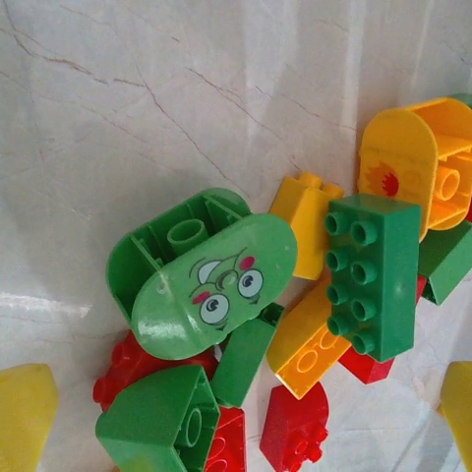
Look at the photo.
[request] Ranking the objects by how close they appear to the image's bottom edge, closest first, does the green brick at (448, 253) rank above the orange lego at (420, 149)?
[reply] yes
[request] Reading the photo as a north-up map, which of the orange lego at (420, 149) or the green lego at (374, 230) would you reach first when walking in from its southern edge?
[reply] the green lego
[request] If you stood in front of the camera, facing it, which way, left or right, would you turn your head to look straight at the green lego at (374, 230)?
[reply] left
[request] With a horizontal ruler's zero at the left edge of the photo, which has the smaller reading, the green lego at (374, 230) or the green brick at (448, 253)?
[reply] the green lego
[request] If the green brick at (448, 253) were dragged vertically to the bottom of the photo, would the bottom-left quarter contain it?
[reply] no
